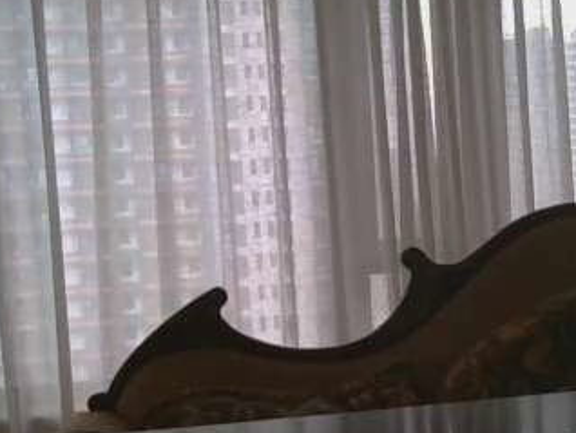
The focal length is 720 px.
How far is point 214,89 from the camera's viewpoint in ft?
8.335

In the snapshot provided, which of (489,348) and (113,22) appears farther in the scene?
(113,22)

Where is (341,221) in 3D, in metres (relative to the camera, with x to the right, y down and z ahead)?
(0.194, 0.022, 2.549)

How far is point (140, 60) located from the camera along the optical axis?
2527 mm

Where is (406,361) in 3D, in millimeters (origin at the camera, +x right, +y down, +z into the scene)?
(305, 372, 1790)

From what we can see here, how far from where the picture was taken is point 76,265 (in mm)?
2465

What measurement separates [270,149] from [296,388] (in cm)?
102.4

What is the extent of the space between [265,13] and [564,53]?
1.125 m

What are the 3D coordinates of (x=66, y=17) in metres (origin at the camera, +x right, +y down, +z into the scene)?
(-0.727, -0.654, 2.522)

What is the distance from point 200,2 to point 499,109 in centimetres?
113.0

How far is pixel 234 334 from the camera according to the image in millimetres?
1930

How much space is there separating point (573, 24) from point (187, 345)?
1.893m

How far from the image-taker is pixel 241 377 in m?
1.816

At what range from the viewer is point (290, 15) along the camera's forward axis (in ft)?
8.462

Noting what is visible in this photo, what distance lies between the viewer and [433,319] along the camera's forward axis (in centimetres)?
193.6

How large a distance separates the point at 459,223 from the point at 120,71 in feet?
4.232

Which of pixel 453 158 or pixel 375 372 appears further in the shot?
pixel 453 158

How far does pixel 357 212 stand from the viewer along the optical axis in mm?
2553

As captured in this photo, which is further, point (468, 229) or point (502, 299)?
point (468, 229)

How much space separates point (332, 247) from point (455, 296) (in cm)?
66.8

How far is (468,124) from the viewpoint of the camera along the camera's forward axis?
2.624 metres
